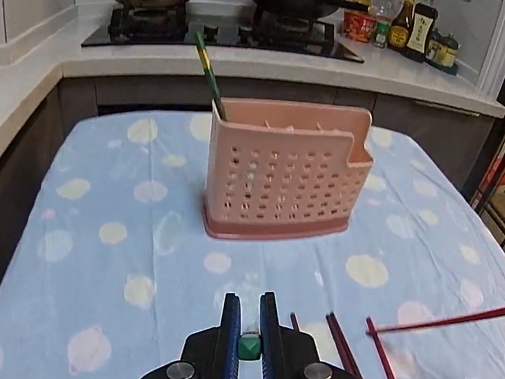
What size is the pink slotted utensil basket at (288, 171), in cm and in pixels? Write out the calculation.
Real size ≈ 15.9 cm
Edge pixels: (284, 238), (295, 102)
Size in the image = √((295 - 284)² + (238 - 102)²) = 136 px
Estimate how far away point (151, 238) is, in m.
0.39
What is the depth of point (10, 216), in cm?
50.0
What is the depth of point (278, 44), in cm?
88.5
